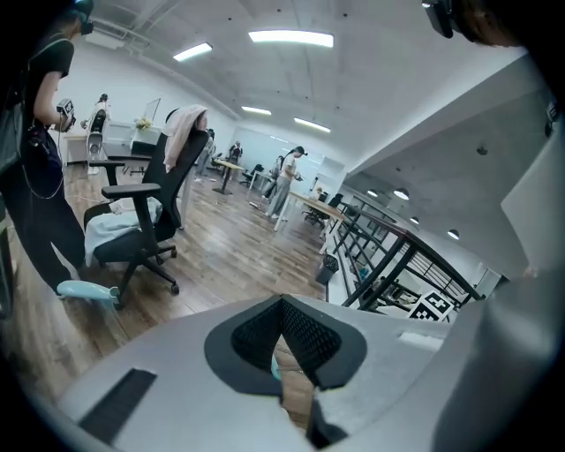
depth from camera for the spot at 204,184
About 3.28 metres.
how far apart the spot at 311,260 and the spot at 282,118
They're about 5.55 metres apart.
i need the depth for the spot at 379,222
It's about 1.22 metres away.
Along the viewing direction, how far away is the spot at 337,139?
Roughly 4.19 metres from the viewpoint.
